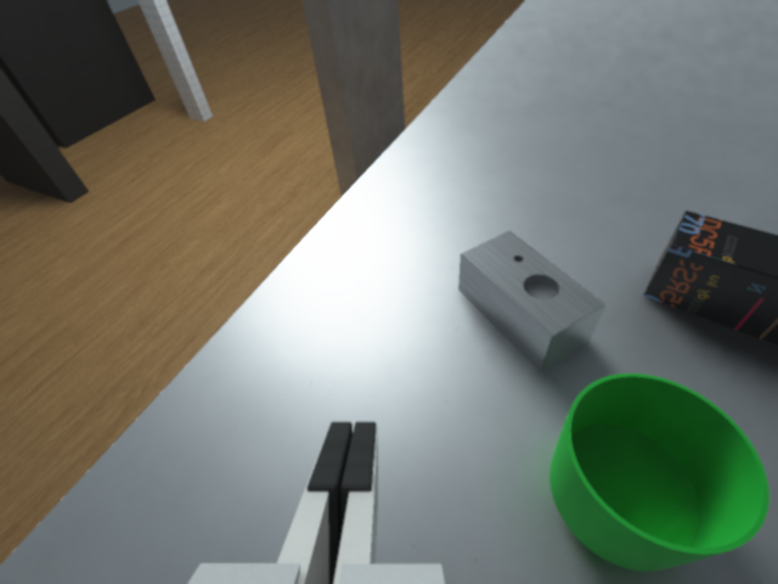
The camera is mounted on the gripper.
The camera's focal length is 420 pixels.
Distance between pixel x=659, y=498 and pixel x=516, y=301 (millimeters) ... 104
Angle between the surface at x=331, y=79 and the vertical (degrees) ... 0
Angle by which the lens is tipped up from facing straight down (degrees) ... 43
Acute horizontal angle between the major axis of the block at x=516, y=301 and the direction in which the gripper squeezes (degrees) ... 60
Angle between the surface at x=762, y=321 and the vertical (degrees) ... 0
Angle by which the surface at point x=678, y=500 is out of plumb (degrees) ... 90
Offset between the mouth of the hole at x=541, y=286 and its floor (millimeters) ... 6
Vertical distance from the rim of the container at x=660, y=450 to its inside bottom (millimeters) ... 40
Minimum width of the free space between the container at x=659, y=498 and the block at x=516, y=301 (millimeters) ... 33
